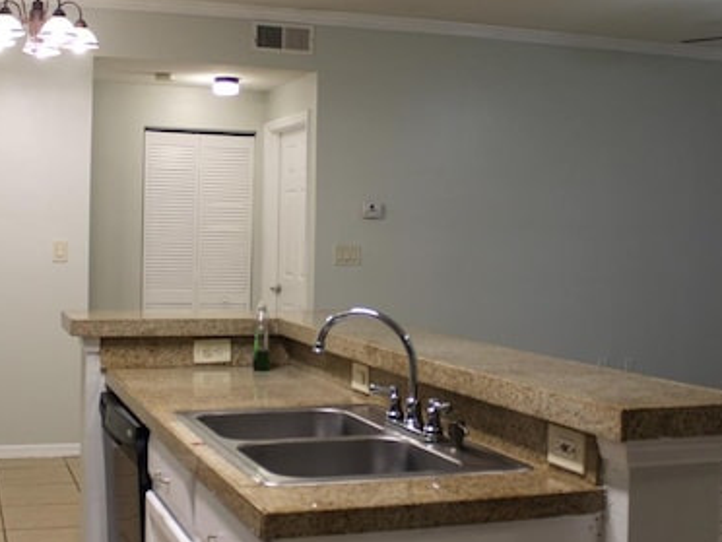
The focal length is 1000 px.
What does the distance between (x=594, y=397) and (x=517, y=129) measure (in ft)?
16.4

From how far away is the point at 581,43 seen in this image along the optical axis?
22.0 ft

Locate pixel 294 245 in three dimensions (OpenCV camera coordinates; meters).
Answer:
(-0.44, -0.16, 6.50)

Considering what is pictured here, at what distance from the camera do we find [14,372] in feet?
17.9

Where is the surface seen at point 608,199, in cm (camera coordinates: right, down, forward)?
(165, -48, 685)

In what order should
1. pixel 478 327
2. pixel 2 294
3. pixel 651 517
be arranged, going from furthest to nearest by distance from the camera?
1. pixel 478 327
2. pixel 2 294
3. pixel 651 517

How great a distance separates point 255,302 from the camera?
6.96 metres

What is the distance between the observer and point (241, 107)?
6884mm

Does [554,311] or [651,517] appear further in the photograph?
[554,311]

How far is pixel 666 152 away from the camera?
7.02m

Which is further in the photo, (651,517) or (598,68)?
(598,68)

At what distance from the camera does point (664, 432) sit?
1.63m

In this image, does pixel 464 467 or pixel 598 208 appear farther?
pixel 598 208

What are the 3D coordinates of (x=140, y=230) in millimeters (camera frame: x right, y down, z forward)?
(-1476, -273, 6584)

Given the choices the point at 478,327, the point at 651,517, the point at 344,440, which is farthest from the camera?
the point at 478,327

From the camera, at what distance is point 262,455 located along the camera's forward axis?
7.08 ft

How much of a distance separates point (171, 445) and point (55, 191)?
3.70 m

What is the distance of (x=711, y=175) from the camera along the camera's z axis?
7186mm

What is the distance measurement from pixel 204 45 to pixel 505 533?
458cm

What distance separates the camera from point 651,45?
6.91 metres

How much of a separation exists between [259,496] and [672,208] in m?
5.98

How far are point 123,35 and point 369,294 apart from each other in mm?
2144

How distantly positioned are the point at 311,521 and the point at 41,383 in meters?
4.36
